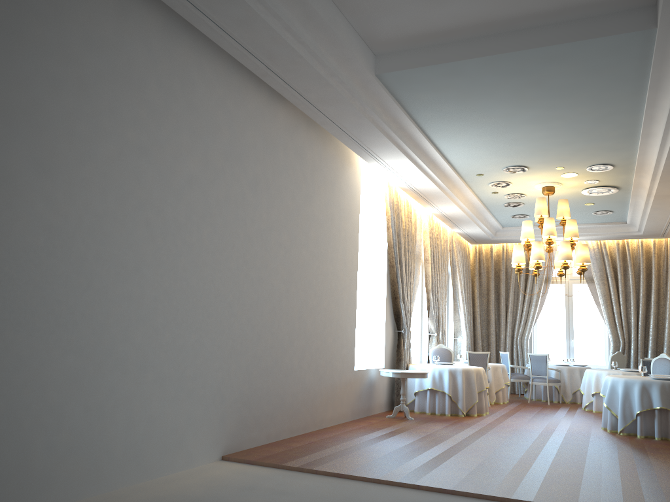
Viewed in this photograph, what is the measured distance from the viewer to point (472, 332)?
15.8 m

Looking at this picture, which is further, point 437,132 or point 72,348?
point 437,132

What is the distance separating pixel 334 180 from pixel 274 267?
2175 millimetres

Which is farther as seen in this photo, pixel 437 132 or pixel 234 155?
pixel 437 132

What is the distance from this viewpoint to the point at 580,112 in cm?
763

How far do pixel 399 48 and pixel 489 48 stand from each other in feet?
3.34

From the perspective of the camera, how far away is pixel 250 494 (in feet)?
15.4

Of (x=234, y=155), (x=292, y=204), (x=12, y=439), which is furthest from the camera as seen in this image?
(x=292, y=204)

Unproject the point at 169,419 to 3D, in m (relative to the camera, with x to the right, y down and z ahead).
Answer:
(-1.50, 1.53, 5.26)

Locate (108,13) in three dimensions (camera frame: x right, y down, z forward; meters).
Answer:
(-1.85, -1.94, 4.74)

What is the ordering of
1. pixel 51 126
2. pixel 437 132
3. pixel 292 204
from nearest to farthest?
pixel 51 126 < pixel 292 204 < pixel 437 132

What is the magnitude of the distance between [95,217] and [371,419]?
605 centimetres

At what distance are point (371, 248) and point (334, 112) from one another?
13.0 ft

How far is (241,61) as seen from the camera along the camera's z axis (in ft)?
19.8

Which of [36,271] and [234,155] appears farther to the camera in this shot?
[234,155]

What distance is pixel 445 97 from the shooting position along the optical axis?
24.1ft

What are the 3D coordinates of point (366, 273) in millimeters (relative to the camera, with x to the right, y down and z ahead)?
(590, 420, 10788)

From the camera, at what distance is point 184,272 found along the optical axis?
550 centimetres

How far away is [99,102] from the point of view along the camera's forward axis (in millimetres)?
4625

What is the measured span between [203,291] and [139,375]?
1119mm

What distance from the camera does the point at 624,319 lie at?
1450 centimetres

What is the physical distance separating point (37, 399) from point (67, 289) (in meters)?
0.79

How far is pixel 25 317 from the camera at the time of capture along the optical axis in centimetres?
398
